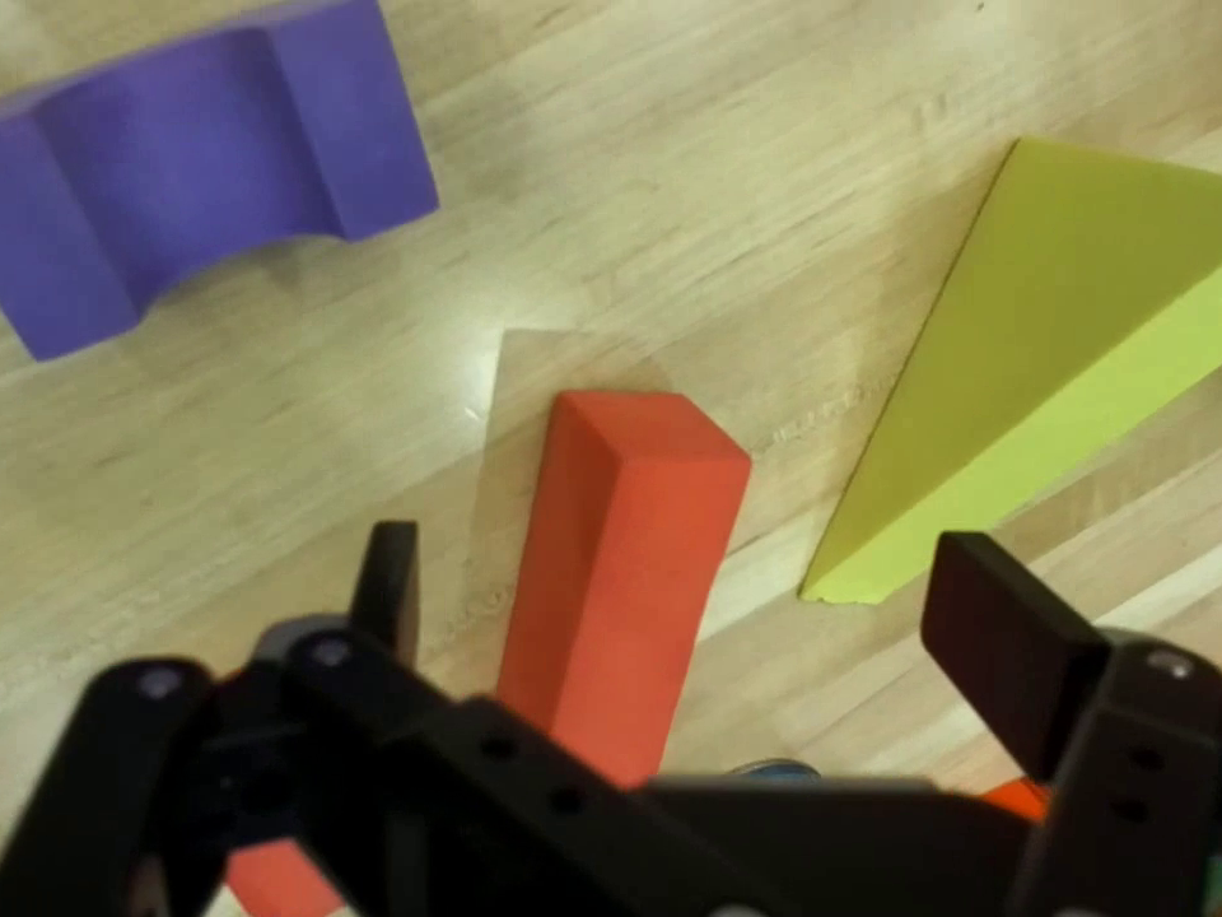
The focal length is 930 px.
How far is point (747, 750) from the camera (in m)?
0.337
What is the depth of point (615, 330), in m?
0.235
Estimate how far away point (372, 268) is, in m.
0.207
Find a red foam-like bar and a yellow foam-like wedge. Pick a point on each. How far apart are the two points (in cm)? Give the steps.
Red foam-like bar: pixel (628, 575), depth ≈ 22.0 cm
Yellow foam-like wedge: pixel (1046, 330), depth ≈ 23.4 cm
Gap across the image ≈ 12.2 cm
Depth gap = 23.4 - 22.0 = 1.4 cm
Distance = √(gap across the image² + depth gap²) = √(12.2² + 1.4²) = 12.3 cm
